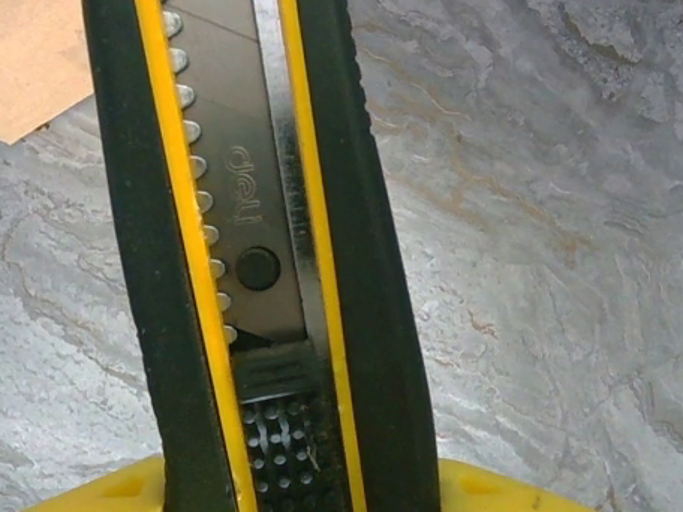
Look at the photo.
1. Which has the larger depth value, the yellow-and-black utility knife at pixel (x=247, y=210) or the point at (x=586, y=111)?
point at (x=586, y=111)
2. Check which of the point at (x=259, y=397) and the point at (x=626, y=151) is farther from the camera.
point at (x=626, y=151)
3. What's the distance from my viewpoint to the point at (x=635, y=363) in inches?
9.9
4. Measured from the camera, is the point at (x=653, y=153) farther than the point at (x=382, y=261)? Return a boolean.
True
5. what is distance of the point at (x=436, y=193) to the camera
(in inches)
9.4
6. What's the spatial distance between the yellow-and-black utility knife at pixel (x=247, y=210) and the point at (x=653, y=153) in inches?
9.0
